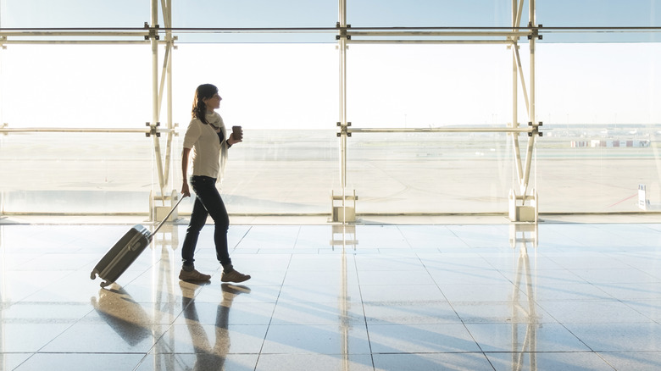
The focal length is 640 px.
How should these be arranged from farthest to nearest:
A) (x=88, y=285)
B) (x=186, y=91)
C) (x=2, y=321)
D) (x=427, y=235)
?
(x=186, y=91) > (x=427, y=235) > (x=88, y=285) > (x=2, y=321)

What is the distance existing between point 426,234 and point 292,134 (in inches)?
104

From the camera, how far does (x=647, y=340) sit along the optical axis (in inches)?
136

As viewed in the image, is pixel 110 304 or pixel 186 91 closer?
pixel 110 304

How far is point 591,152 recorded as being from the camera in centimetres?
1061

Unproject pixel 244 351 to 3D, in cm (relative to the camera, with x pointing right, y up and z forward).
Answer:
(-44, -86, 329)

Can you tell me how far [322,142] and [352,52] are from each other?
1.36 m

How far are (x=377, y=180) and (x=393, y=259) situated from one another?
425cm

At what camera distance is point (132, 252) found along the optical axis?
4.88 m

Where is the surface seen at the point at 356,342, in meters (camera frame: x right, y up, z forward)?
(0.14, -0.84, 3.42)

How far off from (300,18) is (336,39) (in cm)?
53

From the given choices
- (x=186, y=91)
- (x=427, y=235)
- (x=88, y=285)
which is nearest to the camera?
(x=88, y=285)

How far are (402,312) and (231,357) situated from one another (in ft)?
4.21

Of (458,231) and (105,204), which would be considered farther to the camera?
(105,204)

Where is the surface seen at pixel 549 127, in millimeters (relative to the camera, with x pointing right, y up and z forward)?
(3052, 809, 8883)

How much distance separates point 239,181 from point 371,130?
8.33 ft

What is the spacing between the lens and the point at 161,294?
4.58 meters

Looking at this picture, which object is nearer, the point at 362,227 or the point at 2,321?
the point at 2,321

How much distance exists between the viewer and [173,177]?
29.0ft

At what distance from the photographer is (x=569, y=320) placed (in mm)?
3844

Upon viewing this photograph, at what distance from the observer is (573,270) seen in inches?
210

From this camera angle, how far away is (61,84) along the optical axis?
9.48 m

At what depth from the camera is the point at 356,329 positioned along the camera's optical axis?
366 cm
